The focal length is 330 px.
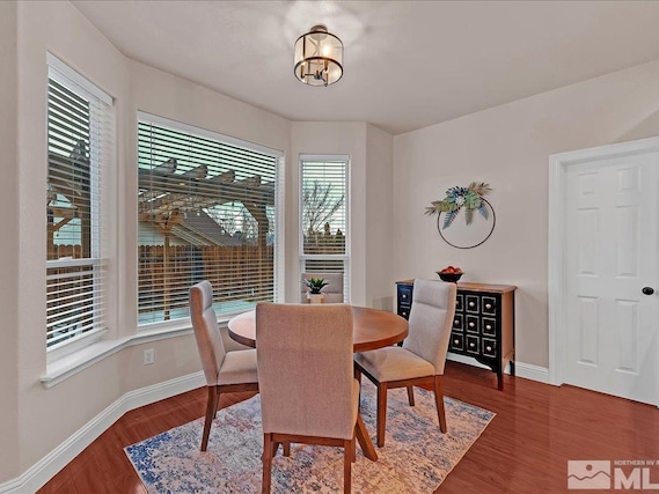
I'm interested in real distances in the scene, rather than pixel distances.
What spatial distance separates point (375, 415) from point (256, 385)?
1.00m

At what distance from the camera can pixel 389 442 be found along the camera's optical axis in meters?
2.15

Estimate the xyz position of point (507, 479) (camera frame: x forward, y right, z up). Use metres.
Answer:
(1.83, 0.96, -1.25)

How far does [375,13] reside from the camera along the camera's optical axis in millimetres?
2047

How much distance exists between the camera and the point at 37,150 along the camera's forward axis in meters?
1.75

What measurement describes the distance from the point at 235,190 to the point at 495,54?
2.49 m

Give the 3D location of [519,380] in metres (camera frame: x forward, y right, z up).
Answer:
(3.22, 1.79, -1.26)

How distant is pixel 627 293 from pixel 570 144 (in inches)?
53.1

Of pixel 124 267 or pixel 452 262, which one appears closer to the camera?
pixel 124 267

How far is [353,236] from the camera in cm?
387

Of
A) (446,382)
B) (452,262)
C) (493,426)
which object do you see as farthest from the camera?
(452,262)

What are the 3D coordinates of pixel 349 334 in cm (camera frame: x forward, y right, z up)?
(151, 9, -40)

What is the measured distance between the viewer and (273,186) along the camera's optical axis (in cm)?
372

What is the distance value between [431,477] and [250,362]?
122cm

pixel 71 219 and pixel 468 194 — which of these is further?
pixel 468 194

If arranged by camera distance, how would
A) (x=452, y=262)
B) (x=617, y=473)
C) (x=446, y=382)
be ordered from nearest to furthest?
1. (x=617, y=473)
2. (x=446, y=382)
3. (x=452, y=262)

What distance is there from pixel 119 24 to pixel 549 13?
272 cm

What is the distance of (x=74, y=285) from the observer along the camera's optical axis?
217 centimetres

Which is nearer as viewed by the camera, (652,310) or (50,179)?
(50,179)

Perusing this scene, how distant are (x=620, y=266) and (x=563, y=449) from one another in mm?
1641

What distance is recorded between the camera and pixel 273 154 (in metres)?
3.70

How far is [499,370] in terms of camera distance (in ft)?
9.91

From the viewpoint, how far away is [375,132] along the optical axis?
4.01 m
